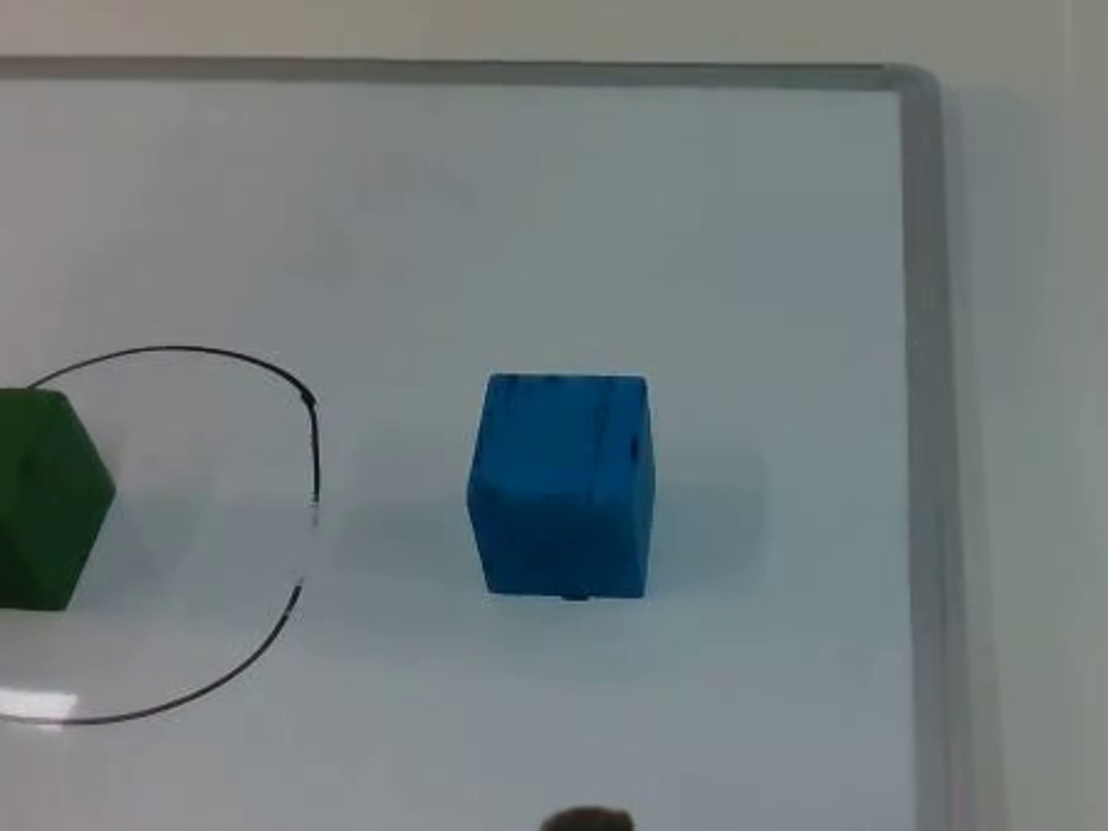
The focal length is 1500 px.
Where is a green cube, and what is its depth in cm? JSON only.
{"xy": [11, 485], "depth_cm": 44.4}
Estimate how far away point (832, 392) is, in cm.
52.1
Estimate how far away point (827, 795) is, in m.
0.422
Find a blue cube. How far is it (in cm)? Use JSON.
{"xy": [565, 461], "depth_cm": 43.6}
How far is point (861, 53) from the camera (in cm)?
65.6
